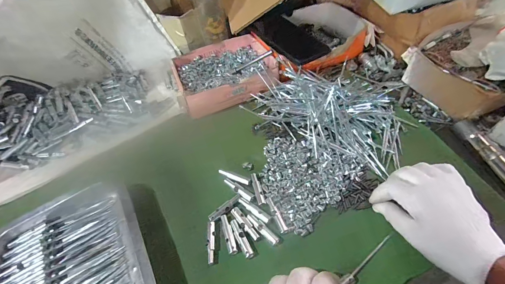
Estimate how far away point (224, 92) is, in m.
0.467
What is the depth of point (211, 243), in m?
0.319
